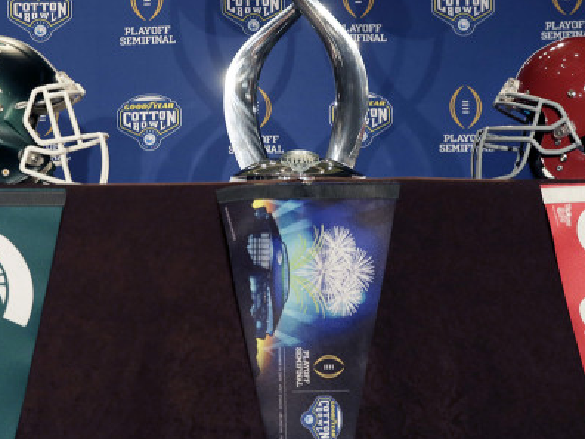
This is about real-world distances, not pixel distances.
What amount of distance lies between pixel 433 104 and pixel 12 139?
67.0 inches

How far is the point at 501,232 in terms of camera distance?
4.59 feet

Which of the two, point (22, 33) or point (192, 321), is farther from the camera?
point (22, 33)

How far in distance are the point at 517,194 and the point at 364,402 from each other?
44cm

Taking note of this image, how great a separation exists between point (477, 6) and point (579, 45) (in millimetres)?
1212

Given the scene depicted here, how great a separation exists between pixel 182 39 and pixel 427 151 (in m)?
0.98

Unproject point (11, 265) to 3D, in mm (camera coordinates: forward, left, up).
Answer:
(1394, 470, -76)

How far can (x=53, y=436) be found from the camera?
1.37m

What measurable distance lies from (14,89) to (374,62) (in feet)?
5.18

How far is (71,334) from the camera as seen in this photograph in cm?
139

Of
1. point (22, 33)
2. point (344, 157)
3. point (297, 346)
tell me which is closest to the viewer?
point (297, 346)

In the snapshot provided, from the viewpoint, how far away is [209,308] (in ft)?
4.54

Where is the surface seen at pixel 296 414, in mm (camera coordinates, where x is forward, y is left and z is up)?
(1333, -7, -315)

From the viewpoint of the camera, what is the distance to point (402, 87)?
9.76 feet

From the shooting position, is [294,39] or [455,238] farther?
[294,39]

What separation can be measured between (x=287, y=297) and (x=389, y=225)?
0.21 meters

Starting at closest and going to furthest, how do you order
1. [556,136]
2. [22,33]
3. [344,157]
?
[556,136], [344,157], [22,33]

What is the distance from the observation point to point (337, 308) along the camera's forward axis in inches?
53.3

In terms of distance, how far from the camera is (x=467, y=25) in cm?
297

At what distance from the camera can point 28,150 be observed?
1.63 meters

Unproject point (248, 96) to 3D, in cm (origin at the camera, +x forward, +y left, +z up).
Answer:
(212, 11, 32)

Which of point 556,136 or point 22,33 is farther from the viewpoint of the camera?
point 22,33

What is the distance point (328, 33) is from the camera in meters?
2.07
